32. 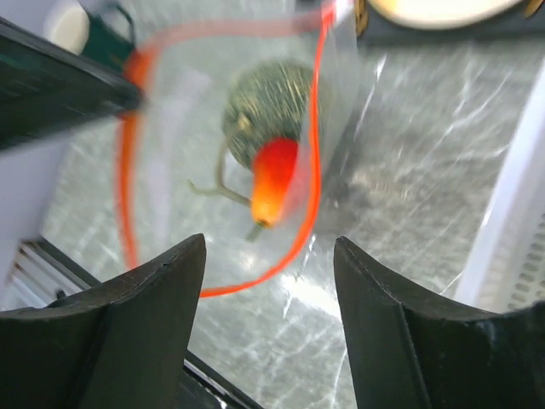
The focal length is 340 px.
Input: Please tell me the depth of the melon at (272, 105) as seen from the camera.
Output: Estimated at 0.296 m.
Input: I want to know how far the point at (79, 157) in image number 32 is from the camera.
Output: Approximately 0.595 m.
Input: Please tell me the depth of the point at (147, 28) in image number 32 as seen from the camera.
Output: It's 0.553 m away.
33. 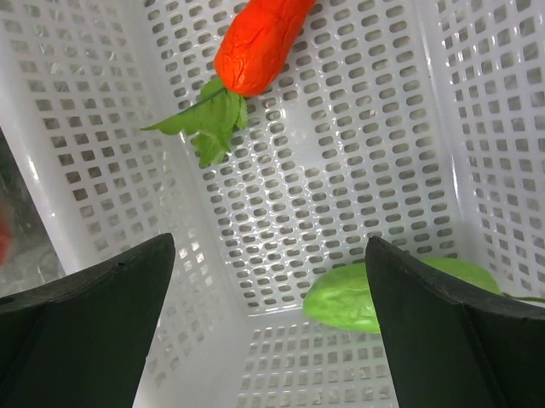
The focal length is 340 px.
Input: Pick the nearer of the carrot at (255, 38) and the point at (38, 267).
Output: Looks like the carrot at (255, 38).
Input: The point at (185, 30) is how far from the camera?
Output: About 0.242 m.
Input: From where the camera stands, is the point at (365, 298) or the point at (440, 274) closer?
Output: The point at (440, 274) is closer to the camera.
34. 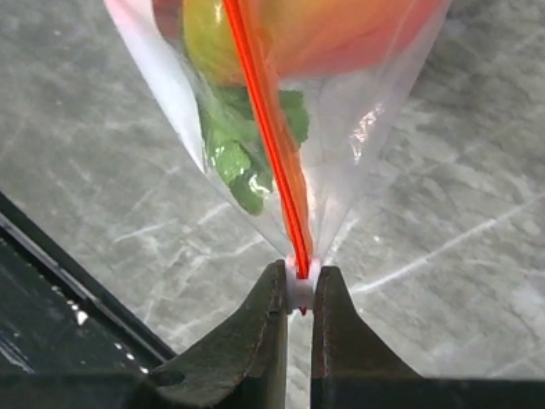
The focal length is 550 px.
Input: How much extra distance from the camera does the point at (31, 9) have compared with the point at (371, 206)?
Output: Just about 0.064 m.
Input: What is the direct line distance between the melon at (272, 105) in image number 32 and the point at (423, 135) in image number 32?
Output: They're about 0.165 m apart.
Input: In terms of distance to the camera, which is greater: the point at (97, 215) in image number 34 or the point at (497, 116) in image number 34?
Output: The farther one is the point at (97, 215) in image number 34.
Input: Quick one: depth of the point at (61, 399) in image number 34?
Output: Somewhere near 0.034 m.
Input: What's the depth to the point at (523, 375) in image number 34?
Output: 0.288 m.
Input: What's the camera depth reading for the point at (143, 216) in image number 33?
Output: Roughly 0.225 m from the viewpoint.
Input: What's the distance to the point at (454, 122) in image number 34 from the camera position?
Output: It's roughly 0.285 m from the lens.
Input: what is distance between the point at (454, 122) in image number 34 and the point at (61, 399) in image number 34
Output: About 0.279 m.
